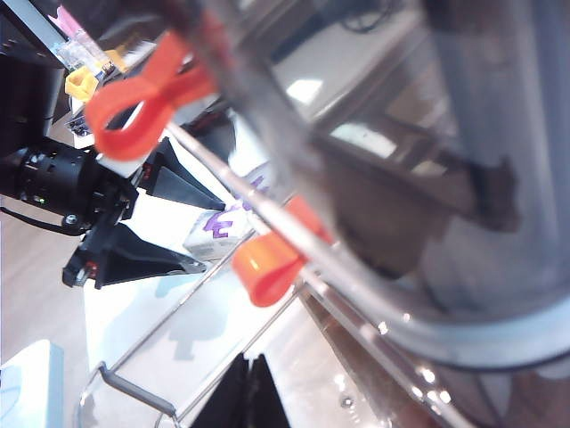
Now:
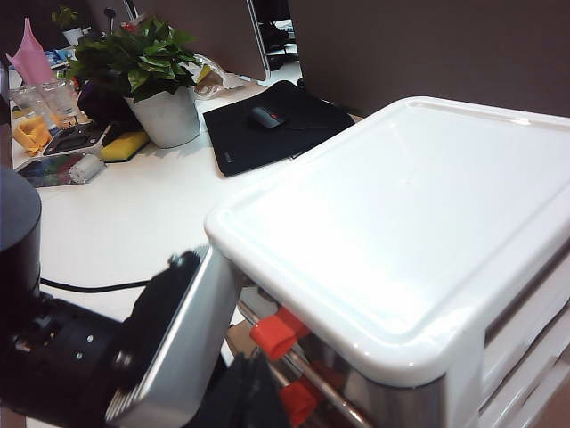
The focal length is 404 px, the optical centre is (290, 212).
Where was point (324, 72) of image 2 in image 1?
out of view
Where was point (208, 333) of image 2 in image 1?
moved
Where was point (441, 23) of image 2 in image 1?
out of view
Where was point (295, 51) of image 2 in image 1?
out of view
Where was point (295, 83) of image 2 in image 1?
out of view
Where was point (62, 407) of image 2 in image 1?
out of view
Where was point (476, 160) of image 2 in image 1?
out of view
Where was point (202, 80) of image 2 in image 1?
out of view
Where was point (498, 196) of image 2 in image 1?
out of view
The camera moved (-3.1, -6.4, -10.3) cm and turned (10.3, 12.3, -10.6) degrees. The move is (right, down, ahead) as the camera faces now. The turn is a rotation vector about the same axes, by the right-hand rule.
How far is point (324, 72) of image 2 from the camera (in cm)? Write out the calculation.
In image 1: out of view, so can't triangulate
Depth ≈ 88.8 cm
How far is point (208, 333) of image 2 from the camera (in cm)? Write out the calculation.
In image 1: it moved, so can't triangulate
Depth ≈ 16.2 cm
